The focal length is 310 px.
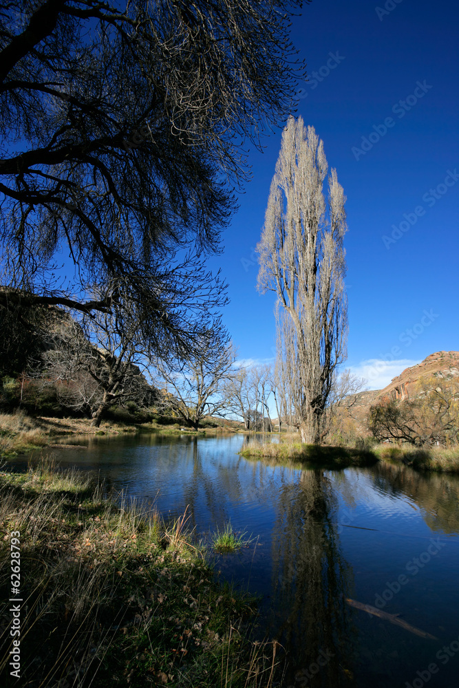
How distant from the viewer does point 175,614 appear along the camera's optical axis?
250 centimetres

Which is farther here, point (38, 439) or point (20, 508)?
point (38, 439)

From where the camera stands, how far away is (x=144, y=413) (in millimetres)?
28984

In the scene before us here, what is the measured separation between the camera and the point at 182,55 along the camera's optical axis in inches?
97.0

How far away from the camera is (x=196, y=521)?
547 centimetres

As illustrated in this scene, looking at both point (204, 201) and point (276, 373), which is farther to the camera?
point (276, 373)

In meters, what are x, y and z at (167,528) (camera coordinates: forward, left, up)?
(4.55, 0.91, -2.71)

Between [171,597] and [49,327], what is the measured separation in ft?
11.7

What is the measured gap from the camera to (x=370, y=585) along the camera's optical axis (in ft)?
12.6

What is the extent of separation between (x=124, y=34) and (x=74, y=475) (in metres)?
7.90

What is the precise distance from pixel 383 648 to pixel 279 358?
14644mm

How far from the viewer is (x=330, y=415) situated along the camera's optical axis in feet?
55.1

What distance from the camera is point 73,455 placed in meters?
10.8

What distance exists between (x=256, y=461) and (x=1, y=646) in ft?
43.7

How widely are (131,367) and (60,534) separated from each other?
1014 cm

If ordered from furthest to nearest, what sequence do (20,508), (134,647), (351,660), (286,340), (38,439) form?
(286,340) → (38,439) → (20,508) → (351,660) → (134,647)

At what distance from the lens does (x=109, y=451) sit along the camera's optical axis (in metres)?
12.6

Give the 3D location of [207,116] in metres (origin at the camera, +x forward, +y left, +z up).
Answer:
(2.63, 0.19, 1.93)

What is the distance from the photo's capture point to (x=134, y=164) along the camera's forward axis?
133 inches

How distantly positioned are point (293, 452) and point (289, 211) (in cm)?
1228

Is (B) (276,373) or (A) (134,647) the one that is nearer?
(A) (134,647)

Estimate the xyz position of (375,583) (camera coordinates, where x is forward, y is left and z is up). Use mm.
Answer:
(3893, -1831, -3010)

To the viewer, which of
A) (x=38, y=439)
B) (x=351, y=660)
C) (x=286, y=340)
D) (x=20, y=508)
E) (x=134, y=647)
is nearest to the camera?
(x=134, y=647)
